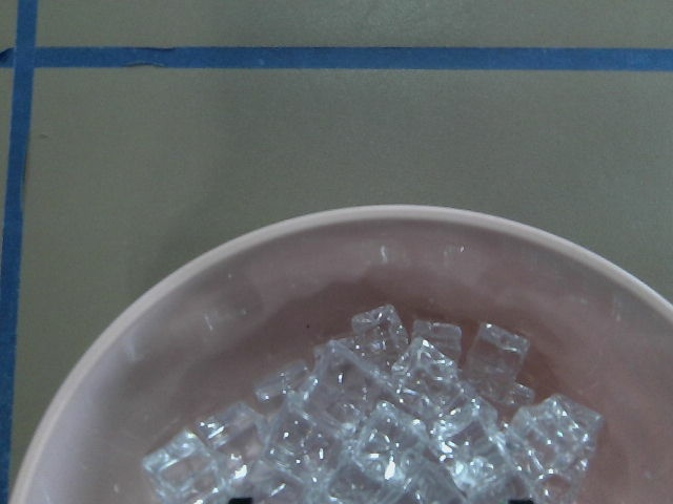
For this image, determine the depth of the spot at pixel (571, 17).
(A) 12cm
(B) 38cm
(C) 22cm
C
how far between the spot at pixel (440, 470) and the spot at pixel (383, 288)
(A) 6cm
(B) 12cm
A
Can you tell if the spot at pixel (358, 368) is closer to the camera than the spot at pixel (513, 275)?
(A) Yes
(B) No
B
